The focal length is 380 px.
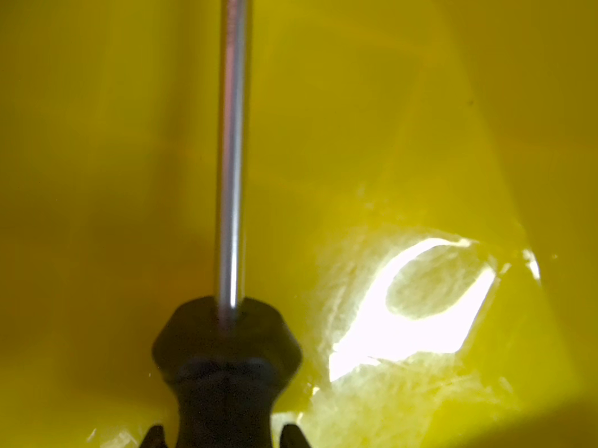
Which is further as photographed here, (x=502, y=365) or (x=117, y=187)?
(x=502, y=365)

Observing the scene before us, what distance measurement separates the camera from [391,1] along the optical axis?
87mm

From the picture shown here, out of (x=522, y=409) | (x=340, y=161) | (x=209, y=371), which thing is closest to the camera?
(x=209, y=371)

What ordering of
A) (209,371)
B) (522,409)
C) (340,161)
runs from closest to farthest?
(209,371) < (340,161) < (522,409)

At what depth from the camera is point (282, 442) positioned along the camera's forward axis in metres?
0.09

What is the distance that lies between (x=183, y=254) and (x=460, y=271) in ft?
0.23

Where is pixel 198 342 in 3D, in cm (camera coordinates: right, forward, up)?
(-2.1, 7.4, -2.2)

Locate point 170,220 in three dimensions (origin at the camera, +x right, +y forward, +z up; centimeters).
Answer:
(-3.2, 9.0, 0.1)

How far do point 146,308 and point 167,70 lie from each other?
0.181 feet

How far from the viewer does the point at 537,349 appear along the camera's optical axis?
0.11 m

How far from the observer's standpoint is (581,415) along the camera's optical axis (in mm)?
116

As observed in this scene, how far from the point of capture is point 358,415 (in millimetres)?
109

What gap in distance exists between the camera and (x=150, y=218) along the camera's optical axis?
89 mm

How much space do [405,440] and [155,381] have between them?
71 millimetres

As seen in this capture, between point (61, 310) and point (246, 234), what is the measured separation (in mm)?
53

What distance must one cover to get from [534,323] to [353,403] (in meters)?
0.05

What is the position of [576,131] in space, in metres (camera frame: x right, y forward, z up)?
(0.059, 0.097, 0.019)

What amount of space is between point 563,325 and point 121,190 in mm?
115

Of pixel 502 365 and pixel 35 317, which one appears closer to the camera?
pixel 35 317

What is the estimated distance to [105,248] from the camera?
0.290 ft

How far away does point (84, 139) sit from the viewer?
82 mm

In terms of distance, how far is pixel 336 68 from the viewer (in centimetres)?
8.8

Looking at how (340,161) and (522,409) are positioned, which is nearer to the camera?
(340,161)
